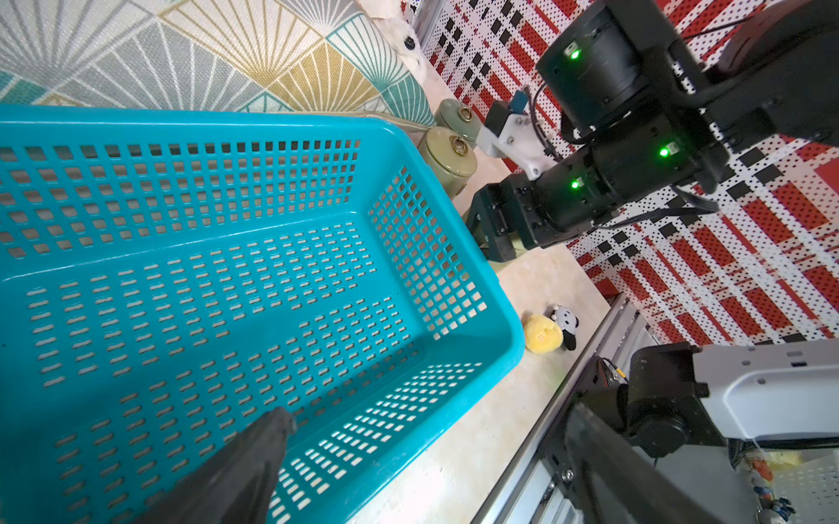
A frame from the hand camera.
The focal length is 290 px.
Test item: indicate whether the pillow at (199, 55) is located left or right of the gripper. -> Left
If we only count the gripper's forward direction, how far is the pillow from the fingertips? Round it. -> 19 cm
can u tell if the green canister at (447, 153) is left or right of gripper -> Right
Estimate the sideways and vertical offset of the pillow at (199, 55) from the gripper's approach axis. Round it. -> 16 cm left / 12 cm up
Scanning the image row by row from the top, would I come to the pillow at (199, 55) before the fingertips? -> Yes
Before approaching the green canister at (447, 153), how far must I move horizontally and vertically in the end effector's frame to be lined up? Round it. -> 3 cm right / 3 cm up
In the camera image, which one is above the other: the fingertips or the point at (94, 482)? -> The fingertips
